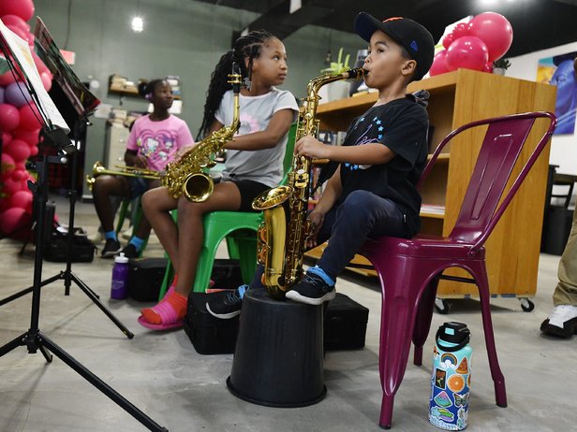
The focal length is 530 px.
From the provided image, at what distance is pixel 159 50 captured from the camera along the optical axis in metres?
9.73

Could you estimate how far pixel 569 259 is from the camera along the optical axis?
2591mm

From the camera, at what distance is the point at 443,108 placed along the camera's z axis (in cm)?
353

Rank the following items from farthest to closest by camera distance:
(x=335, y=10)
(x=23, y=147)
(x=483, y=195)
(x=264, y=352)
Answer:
(x=335, y=10) → (x=23, y=147) → (x=483, y=195) → (x=264, y=352)

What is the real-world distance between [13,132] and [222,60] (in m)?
2.47

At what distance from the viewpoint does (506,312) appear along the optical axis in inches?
118

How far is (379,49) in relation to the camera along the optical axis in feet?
5.80

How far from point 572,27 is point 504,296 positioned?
667cm

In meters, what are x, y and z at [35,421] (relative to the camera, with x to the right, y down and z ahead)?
(-0.62, 0.50, 1.30)

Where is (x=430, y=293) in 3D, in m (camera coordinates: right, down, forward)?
(0.49, 0.27, 1.85)

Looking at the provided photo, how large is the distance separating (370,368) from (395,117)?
0.88 metres

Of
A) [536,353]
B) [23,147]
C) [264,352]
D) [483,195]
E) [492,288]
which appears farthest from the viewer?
[23,147]

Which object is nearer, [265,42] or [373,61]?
[373,61]

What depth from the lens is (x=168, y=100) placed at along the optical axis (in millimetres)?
3987

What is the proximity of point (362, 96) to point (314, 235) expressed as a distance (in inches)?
86.7

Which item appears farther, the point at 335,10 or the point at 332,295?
the point at 335,10

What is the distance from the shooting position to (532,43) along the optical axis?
856cm

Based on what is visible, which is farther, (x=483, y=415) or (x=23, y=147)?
(x=23, y=147)

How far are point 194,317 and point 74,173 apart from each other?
99cm

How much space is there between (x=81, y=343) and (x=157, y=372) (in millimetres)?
410

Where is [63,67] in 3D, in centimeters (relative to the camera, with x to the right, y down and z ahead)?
(-79, -52, 186)

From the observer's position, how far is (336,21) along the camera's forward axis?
10.2 m

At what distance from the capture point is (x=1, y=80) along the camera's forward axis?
401 cm
